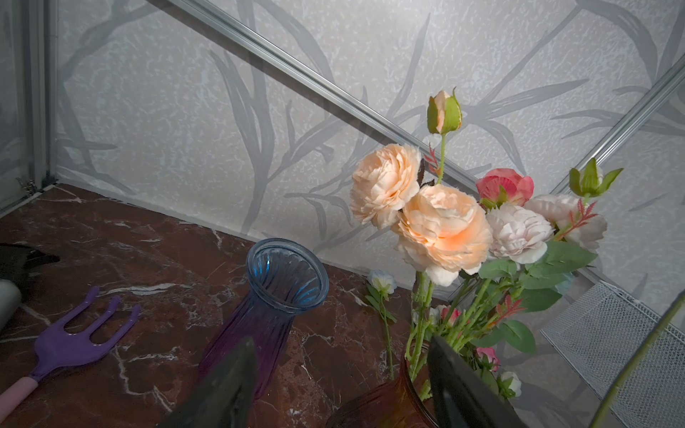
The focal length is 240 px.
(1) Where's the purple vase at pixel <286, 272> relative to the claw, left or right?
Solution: Confirmed: left.
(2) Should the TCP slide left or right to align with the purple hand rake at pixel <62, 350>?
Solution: The purple hand rake at pixel <62, 350>? left.
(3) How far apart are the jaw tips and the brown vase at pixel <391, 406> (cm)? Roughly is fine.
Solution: That's about 26 cm.
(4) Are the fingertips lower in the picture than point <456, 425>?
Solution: No.
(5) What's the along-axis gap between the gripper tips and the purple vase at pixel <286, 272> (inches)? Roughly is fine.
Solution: It's 7 in.
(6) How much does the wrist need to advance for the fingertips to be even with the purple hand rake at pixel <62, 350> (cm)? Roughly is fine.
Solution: I'd say 13 cm.
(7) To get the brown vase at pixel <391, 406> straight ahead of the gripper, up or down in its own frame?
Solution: For pointing at the brown vase at pixel <391, 406>, the required vertical shift in the gripper frame is down.
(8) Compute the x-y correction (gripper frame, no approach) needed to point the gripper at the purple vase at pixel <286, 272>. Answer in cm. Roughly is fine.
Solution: Aligning the claw with the purple vase at pixel <286, 272> in the tool frame takes 7 cm to the left and 12 cm down.
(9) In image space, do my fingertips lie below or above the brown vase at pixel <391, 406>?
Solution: The fingertips appear above the brown vase at pixel <391, 406> in the photo.
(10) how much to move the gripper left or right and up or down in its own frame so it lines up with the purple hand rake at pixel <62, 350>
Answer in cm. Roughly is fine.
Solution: You'd move 34 cm to the left and 18 cm down.
